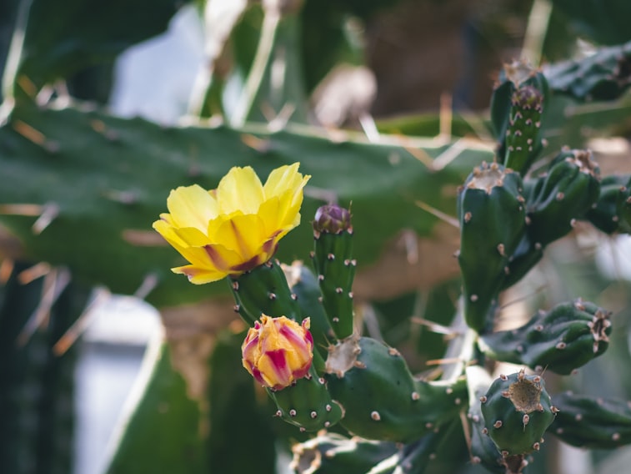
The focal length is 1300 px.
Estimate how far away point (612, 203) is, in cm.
63.3
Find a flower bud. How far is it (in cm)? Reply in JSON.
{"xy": [277, 351], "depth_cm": 50.5}
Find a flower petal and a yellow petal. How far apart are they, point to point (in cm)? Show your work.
Flower petal: at (200, 274), depth: about 52.9 cm
Yellow petal: at (285, 194), depth: about 51.9 cm
Difference in the image plane: about 4.7 cm
Depth difference = 52.9 - 51.9 = 1.0 cm
Straight-line distance = sqrt(difference in the image plane^2 + depth difference^2) = sqrt(4.7^2 + 1.0^2) = 4.8 cm
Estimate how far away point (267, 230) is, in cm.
52.3
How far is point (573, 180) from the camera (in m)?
0.607
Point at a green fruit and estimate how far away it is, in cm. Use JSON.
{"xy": [488, 235], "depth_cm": 59.4}
